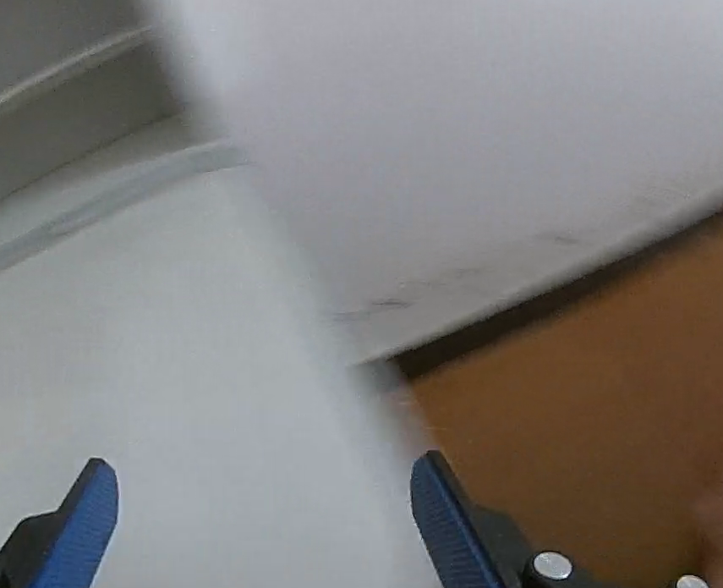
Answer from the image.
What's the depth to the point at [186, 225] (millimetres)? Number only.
334
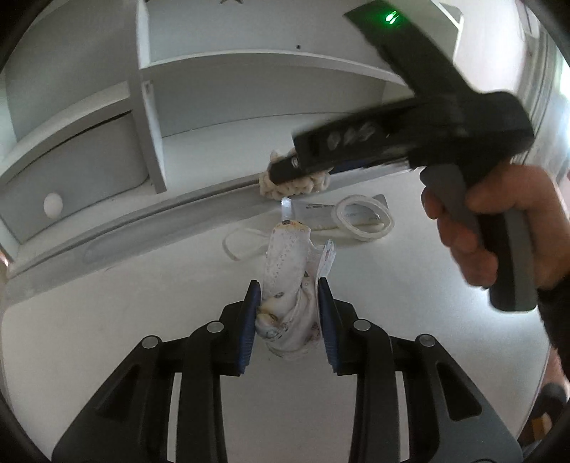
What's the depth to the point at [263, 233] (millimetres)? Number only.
172
